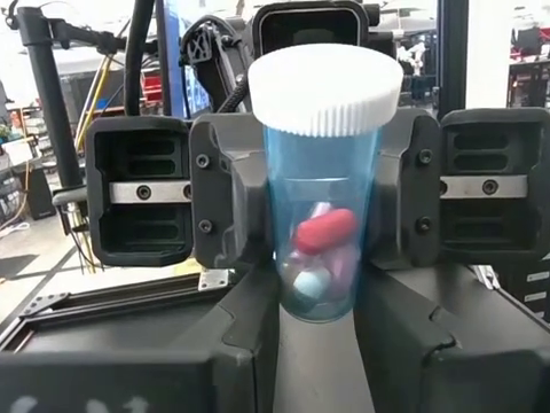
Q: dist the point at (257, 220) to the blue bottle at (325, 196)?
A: 2.0 centimeters
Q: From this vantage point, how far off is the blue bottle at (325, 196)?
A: 8.3 centimeters
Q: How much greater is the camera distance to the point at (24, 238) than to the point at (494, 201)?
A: 358.7 centimeters
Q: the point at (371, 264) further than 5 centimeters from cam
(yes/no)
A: yes
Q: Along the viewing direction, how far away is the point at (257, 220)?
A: 9.4 centimeters
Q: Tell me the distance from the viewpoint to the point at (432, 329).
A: 6.3 centimeters
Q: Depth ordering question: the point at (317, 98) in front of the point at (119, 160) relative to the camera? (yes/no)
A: yes
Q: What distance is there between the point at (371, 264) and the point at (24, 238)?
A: 443.8 centimeters
